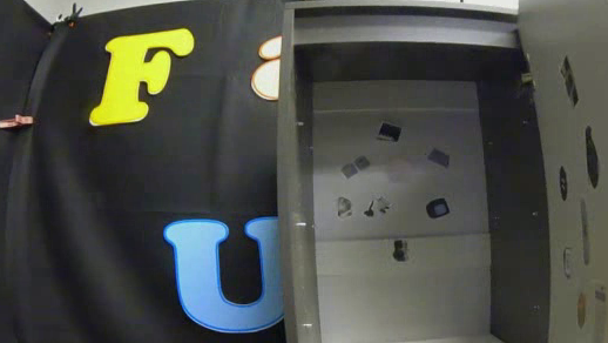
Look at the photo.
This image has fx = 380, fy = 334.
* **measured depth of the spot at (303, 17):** 55 cm
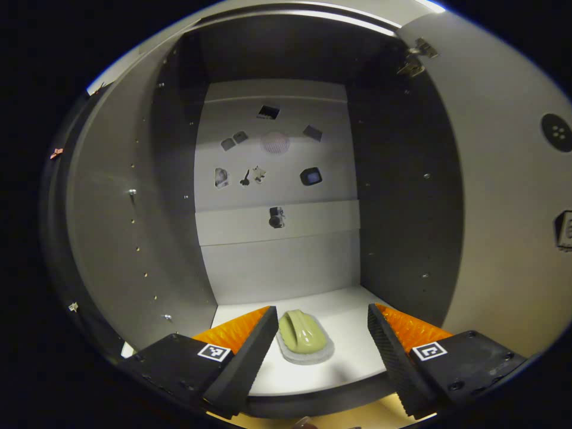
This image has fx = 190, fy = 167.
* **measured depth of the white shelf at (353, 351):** 19 cm
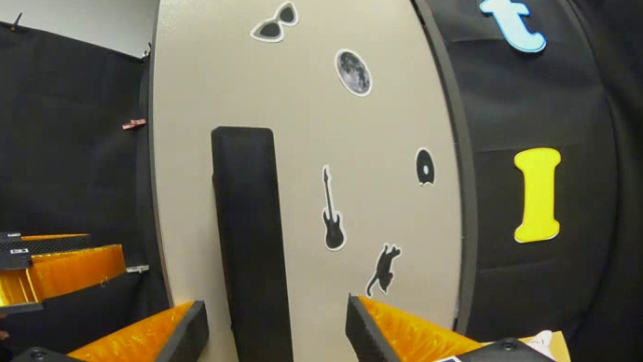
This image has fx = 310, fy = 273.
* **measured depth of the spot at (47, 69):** 84 cm
